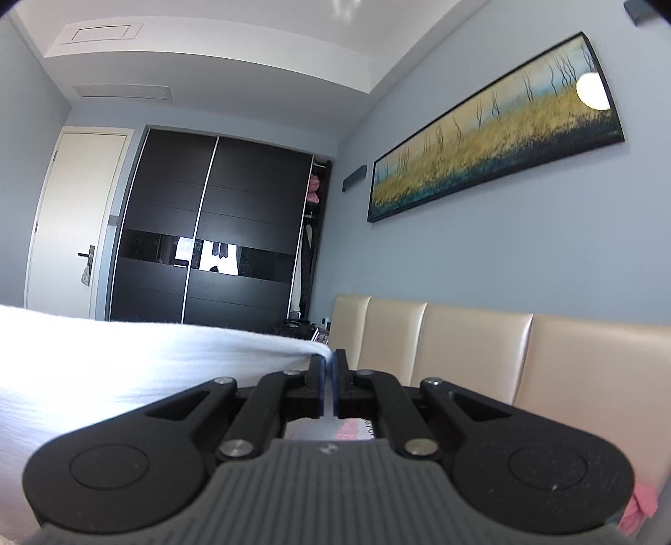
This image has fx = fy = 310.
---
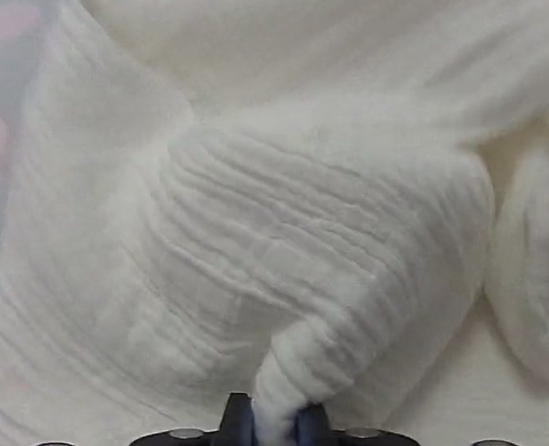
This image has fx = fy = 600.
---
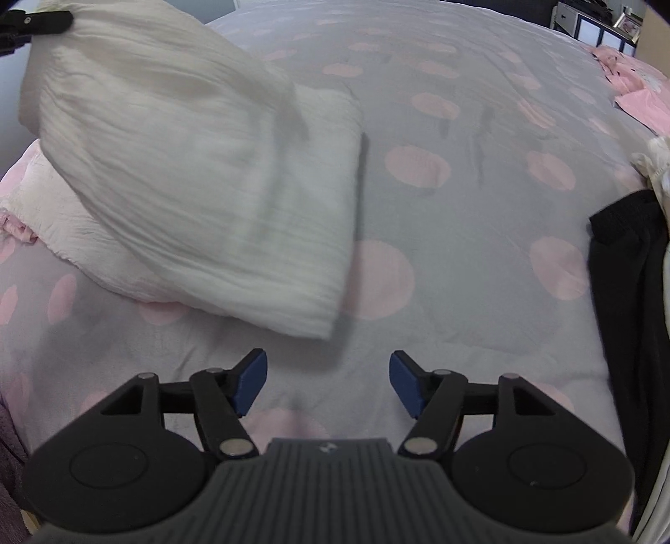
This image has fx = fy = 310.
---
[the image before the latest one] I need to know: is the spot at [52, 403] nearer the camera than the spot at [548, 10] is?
Yes.
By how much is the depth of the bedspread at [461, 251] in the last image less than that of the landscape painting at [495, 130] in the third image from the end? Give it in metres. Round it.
0.7 m.
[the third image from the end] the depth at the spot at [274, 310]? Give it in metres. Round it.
2.7 m.
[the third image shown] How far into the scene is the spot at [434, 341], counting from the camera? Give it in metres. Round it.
0.2 m.
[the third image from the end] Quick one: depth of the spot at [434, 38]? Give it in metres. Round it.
1.3 m.
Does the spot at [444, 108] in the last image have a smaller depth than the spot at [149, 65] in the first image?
Yes.
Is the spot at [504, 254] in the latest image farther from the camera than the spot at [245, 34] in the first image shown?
No.
